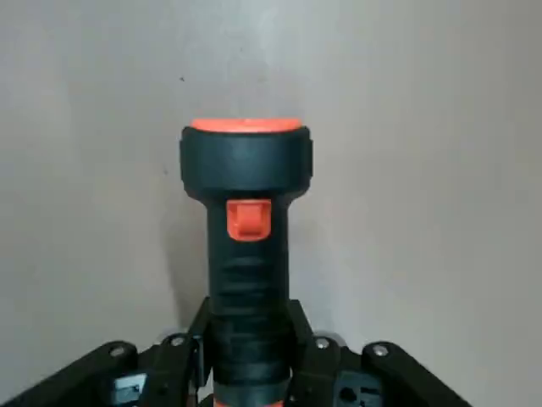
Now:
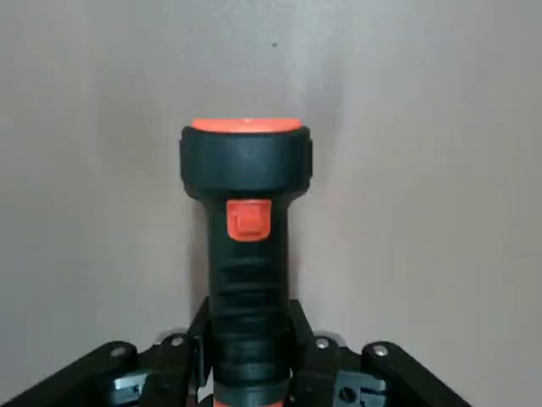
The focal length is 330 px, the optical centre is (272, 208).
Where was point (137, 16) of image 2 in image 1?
[59, 78]
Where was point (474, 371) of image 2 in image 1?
[451, 336]
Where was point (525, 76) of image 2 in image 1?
[427, 52]
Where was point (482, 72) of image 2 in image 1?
[385, 57]
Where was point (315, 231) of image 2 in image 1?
hidden
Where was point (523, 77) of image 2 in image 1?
[426, 53]
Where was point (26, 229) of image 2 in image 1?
[6, 284]
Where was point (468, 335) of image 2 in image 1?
[436, 303]
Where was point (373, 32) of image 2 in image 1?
[273, 44]
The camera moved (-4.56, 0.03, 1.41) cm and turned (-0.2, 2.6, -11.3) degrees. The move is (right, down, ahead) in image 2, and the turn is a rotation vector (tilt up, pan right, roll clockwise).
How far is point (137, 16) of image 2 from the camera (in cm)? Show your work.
Same point in image 1: (59, 78)
Lens distortion: small
With the camera's turn undone = (59, 78) rotated by (0.2, -2.6, 11.3) degrees = (68, 31)
Shift in x = 68 - 137 = -69 px
Pixels from centre = 68 - 272 = -204 px
Depth = (focal length * move right - pixels from centre * move ahead) / shift = (330 * (-4.56) - (-204) * 1.41) / (-69) = (-1504.8 - (-287.64)) / (-69) = -1217.16 / (-69) = 17.6 cm
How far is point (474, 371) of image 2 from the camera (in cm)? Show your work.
Same point in image 1: (451, 336)
Lens distortion: small
With the camera's turn undone = (451, 336) rotated by (0.2, -2.6, 11.3) degrees = (404, 362)
Shift in x = 404 - 474 = -70 px
Pixels from centre = 404 - 272 = 132 px
Depth = (focal length * move right - pixels from centre * move ahead) / shift = (330 * (-4.56) - 132 * 1.41) / (-70) = (-1504.8 - 186.12) / (-70) = -1690.92 / (-70) = 24.2 cm
